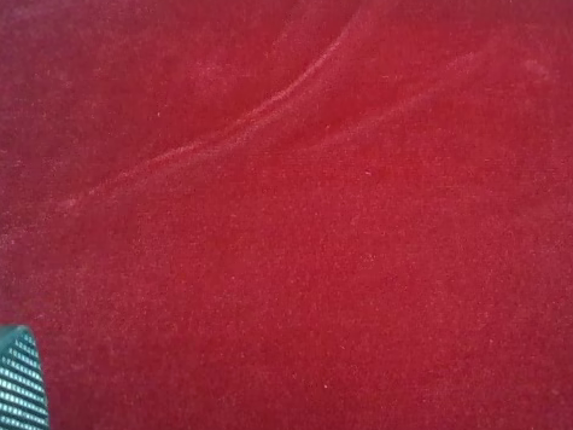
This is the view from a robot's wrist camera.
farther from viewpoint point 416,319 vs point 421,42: point 421,42
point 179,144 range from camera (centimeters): 45
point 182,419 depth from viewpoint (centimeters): 36
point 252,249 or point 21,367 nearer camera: point 21,367
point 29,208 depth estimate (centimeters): 42
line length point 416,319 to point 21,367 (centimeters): 29
